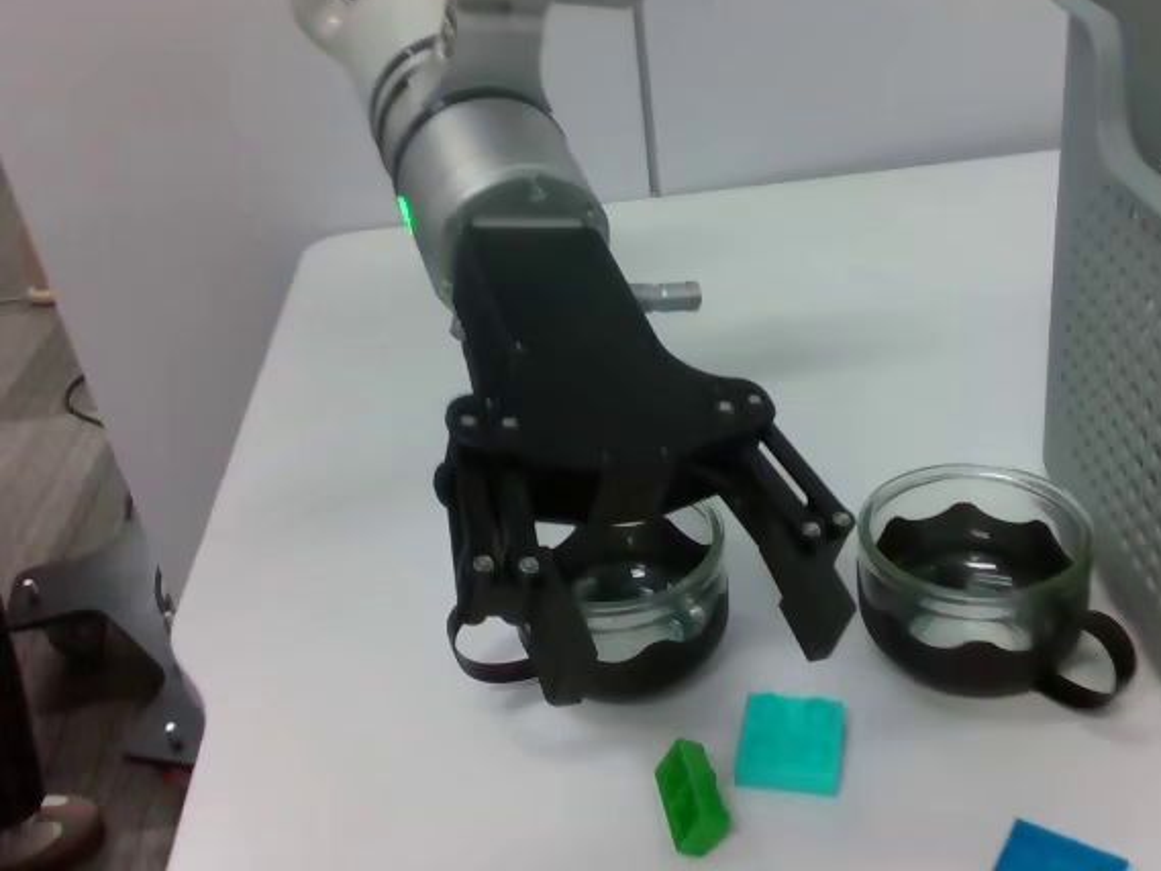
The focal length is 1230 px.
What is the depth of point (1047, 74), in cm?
81.5
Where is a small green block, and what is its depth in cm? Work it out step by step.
Position in the image: (686, 780)
Edges: (664, 807), (716, 789)
Span in pixels = sqrt((716 - 664)^2 + (807 - 789)^2) = 55 px
True span: about 1.7 cm
Distance from the camera = focal length * true span / span in pixels = 1230 * 1.7 / 55 = 38.0 cm
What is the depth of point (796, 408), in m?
0.570
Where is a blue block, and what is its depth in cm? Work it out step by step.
Position in the image: (790, 737)
Edges: (742, 738), (841, 749)
Span in pixels = sqrt((841 - 742)^2 + (749 - 738)^2) = 100 px
True span: about 3.1 cm
Distance from the camera = focal length * true span / span in pixels = 1230 * 3.1 / 100 = 38.1 cm
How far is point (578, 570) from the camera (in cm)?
44.7
